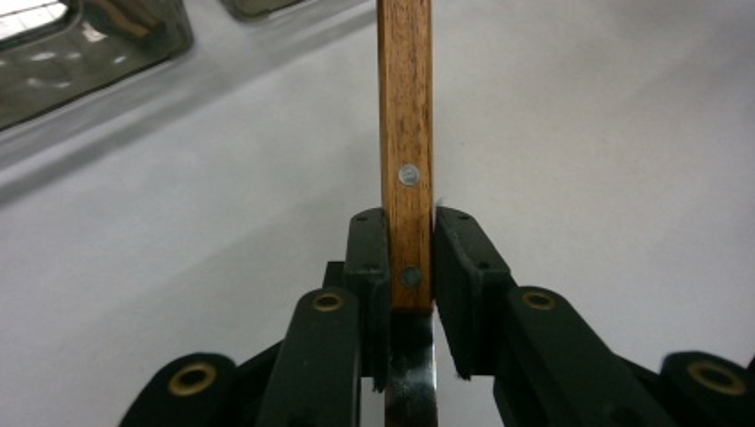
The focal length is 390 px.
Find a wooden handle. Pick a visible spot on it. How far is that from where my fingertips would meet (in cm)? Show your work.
Where the fingertips would meet: at (410, 239), depth: about 11.4 cm
Wooden handle: at (405, 24), depth: about 9.3 cm
Ahead = object depth - fingertip depth = 9.3 - 11.4 = -2.1 cm
Right of the fingertips: about -0.3 cm
Down from the fingertips: about -5.3 cm
Total distance = sqrt(ahead^2 + right^2 + down^2) = sqrt((-2.1)^2 + (-0.3)^2 + (-5.3)^2) = 5.7 cm
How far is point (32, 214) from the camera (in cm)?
12.6
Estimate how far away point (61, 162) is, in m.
0.134
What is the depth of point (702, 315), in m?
0.162
